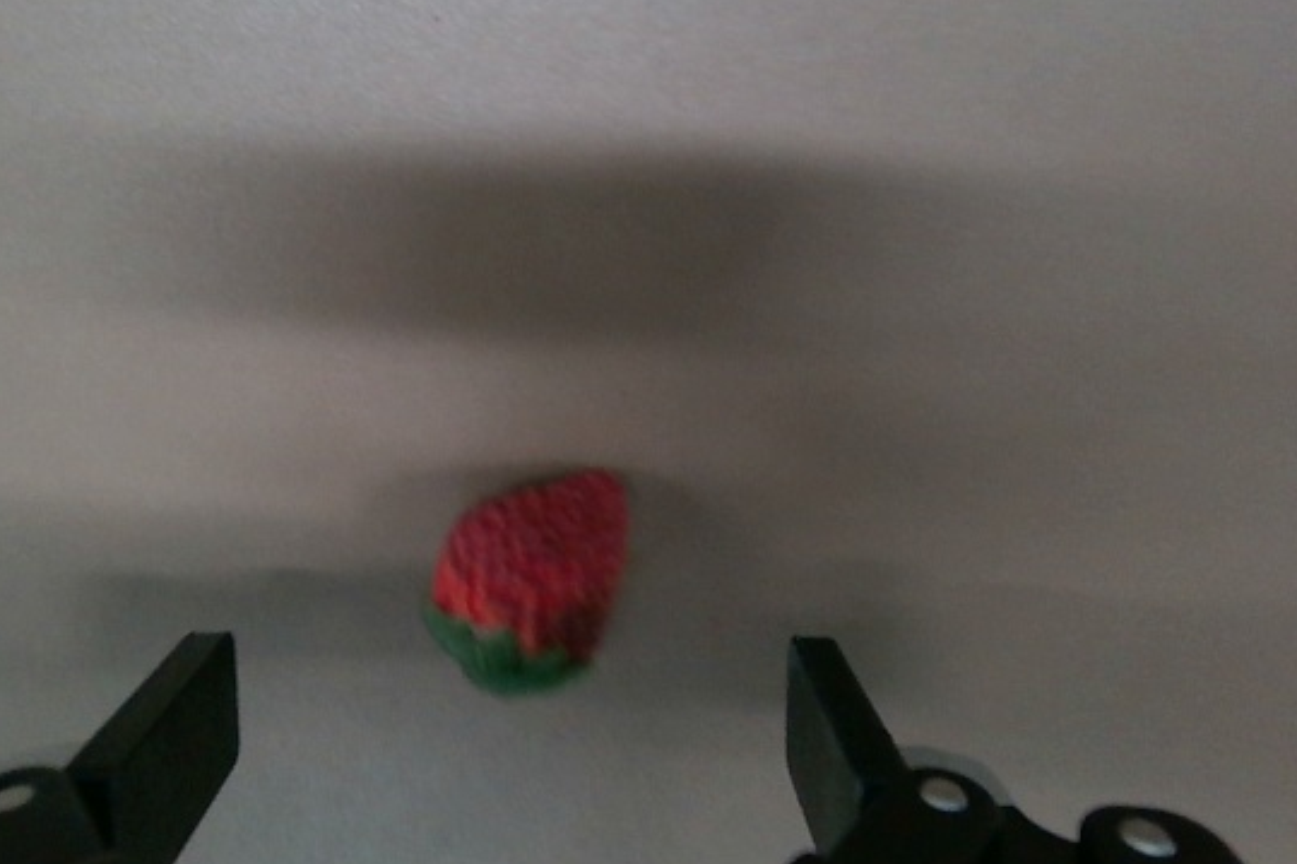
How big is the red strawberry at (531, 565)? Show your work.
Actual size ~ 3.5 cm
Opposite edges: (490, 689), (560, 479)
Apparent size = sqrt((560 - 490)**2 + (689 - 479)**2) = 221 px
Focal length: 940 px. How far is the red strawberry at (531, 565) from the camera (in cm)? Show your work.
Distance = focal length * actual size / apparent size = 940 * 3.5 / 221 = 14.9 cm
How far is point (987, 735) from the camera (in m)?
0.185
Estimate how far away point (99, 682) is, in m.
0.175
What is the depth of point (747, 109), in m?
0.150
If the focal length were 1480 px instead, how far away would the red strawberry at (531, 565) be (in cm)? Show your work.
Distance = focal length * actual size / apparent size = 1480 * 3.5 / 221 = 23.4 cm
